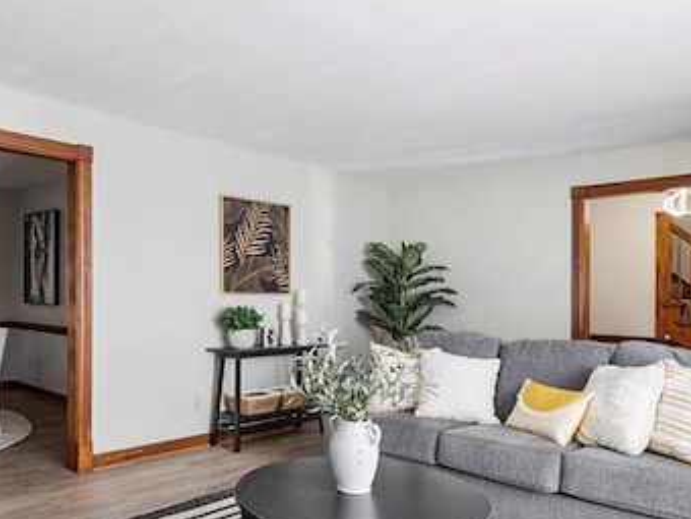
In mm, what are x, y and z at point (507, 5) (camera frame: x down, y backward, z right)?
(-1021, -2700, 638)

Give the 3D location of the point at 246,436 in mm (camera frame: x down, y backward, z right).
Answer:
(1461, -4859, -819)

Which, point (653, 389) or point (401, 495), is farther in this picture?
point (653, 389)

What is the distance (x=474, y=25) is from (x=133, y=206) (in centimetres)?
254

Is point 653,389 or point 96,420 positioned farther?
point 96,420

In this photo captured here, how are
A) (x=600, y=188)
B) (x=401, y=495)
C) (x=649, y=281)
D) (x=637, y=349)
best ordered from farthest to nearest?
(x=649, y=281), (x=600, y=188), (x=637, y=349), (x=401, y=495)

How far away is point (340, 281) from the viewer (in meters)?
6.07

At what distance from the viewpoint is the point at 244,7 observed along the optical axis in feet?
8.52

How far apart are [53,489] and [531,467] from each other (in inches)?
106

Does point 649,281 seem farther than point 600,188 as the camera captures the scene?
Yes

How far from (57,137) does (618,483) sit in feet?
11.9

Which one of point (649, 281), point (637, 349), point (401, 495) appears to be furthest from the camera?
point (649, 281)

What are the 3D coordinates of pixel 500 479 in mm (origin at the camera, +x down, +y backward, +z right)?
(1071, -2984, 742)

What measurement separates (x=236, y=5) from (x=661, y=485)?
8.59 ft

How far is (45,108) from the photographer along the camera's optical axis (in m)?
3.74

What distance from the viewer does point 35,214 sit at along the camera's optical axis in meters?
6.45

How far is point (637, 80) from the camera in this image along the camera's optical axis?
3664mm

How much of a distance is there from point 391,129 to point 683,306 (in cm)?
438

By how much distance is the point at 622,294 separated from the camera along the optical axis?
7.41 metres

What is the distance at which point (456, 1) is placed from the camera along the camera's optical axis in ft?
8.66

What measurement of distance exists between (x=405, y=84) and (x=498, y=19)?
2.80ft

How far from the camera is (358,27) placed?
2.85 meters

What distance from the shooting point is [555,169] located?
565cm
